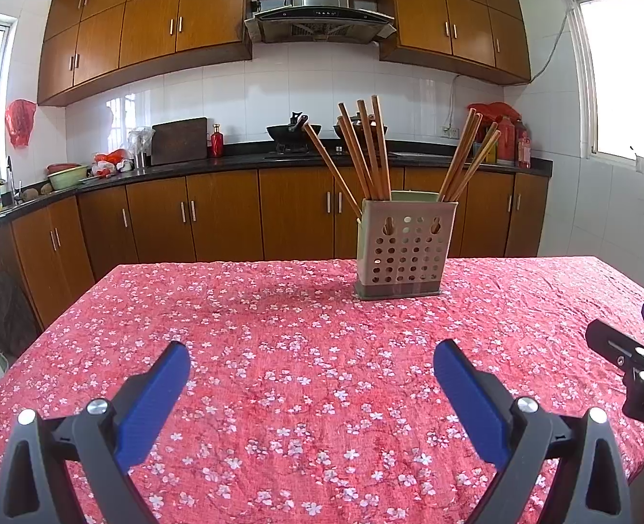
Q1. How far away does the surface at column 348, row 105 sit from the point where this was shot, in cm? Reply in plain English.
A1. The surface at column 348, row 105 has a depth from the camera of 185.8 cm.

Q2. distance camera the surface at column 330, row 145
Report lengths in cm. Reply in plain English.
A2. Relative to the camera, the surface at column 330, row 145 sits at a depth of 167.1 cm.

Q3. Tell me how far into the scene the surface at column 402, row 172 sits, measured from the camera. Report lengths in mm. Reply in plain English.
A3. From where the picture was taken, the surface at column 402, row 172 is about 1504 mm away.

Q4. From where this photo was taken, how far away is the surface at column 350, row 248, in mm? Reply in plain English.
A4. The surface at column 350, row 248 appears at a camera distance of 1642 mm.

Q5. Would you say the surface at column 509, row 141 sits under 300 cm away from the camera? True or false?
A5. true

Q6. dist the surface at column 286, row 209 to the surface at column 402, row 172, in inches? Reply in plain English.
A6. distance from the surface at column 286, row 209 to the surface at column 402, row 172 is roughly 25.8 in

